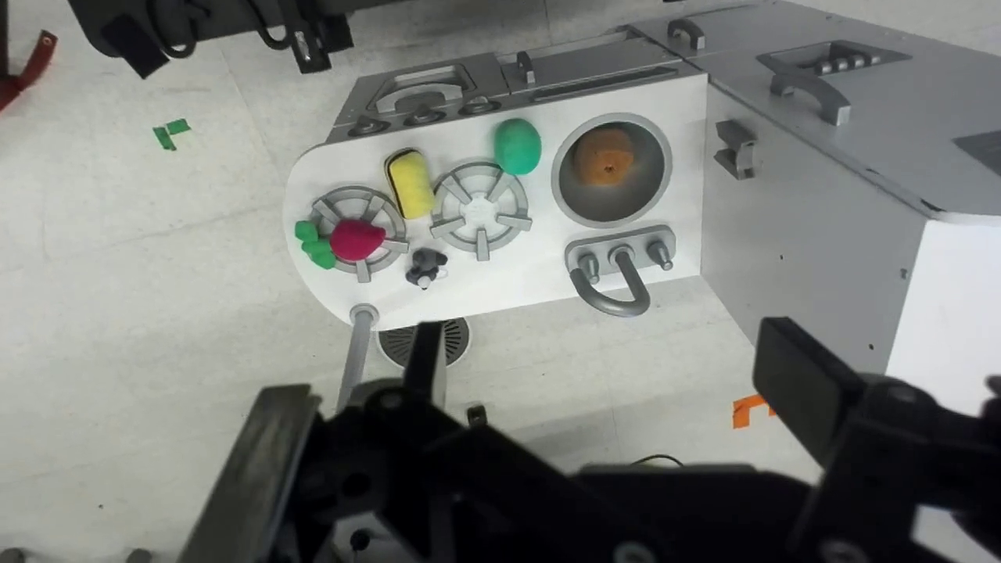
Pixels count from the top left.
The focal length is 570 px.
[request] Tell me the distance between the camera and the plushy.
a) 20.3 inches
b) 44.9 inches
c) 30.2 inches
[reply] c) 30.2 inches
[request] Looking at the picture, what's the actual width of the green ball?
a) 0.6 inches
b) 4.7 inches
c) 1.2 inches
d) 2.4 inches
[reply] d) 2.4 inches
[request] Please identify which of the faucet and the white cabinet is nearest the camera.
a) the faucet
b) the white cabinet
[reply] b) the white cabinet
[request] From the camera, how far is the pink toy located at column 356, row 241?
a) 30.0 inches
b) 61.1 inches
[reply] a) 30.0 inches
